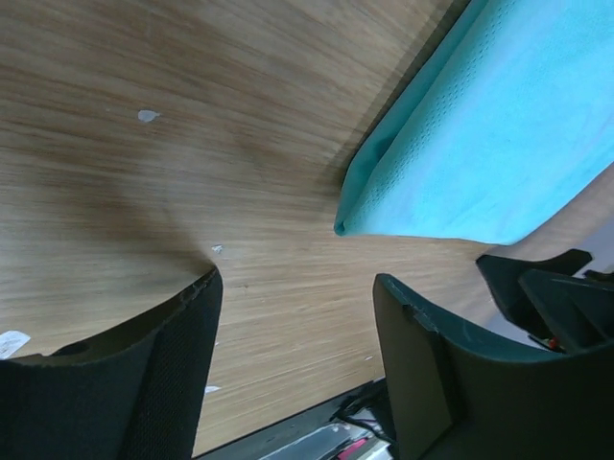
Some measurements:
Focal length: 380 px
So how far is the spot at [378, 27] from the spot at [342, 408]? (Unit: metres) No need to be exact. 0.51 m
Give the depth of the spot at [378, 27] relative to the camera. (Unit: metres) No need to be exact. 0.11 m
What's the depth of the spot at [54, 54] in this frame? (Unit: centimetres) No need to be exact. 7 cm
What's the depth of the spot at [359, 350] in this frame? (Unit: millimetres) 351 mm
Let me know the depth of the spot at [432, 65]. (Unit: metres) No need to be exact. 0.12 m
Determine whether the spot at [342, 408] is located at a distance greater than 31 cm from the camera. yes
